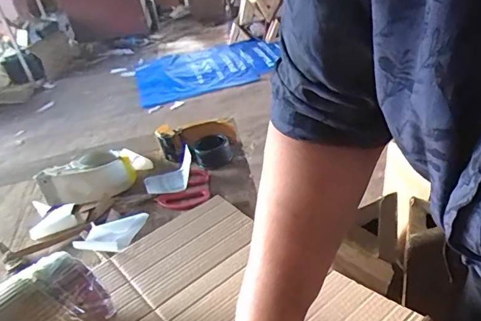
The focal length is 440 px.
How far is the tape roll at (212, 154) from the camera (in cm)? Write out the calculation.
Edge pixels: (192, 151), (233, 151)
Actual size ≈ 8.7 cm
Apparent size = 233 − 192 = 41 px
Depth = focal length × actual size / apparent size = 440 × 8.7 / 41 = 93.4 cm
